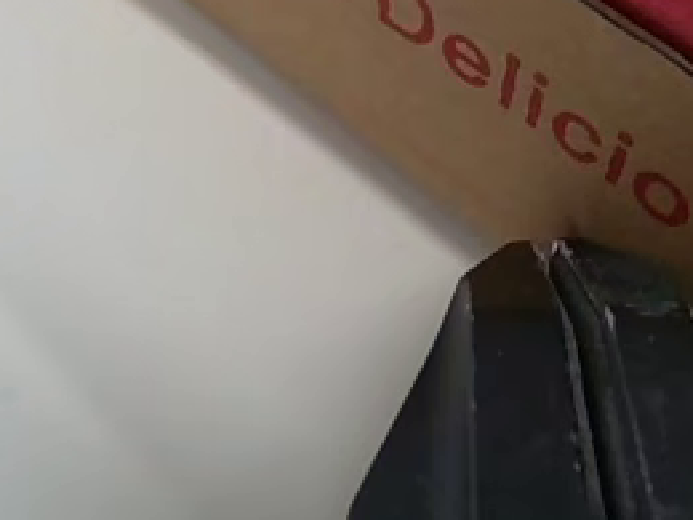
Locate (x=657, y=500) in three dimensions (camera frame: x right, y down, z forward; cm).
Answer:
(1.8, 1.4, 6.0)

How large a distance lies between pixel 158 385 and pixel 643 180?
60mm

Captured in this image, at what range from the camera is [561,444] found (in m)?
0.06

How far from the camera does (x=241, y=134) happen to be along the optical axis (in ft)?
0.43

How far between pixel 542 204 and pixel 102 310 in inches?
2.09

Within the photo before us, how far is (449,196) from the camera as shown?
0.11m

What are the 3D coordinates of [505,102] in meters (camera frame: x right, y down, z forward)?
(0.014, -0.014, 0.090)

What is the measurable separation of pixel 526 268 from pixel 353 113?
0.134 feet

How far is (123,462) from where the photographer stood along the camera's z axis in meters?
0.11

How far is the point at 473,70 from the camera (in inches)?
3.59

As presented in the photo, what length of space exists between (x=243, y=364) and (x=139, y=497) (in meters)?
0.02

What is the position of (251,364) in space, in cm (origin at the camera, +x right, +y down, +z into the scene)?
(-1.0, 1.1, 11.9)

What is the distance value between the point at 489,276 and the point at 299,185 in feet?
0.17

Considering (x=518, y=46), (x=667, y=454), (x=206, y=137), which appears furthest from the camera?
(x=206, y=137)

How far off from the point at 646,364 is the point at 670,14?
2.5cm

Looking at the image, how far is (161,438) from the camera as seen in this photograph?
115 mm

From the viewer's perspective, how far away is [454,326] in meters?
0.07

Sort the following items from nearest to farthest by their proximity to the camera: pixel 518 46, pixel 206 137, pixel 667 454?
pixel 667 454
pixel 518 46
pixel 206 137

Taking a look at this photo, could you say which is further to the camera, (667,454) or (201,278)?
(201,278)

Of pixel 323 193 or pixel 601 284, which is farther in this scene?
pixel 323 193

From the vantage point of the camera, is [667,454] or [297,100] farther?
[297,100]

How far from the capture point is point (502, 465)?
0.206 feet

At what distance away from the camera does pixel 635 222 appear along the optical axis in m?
0.09
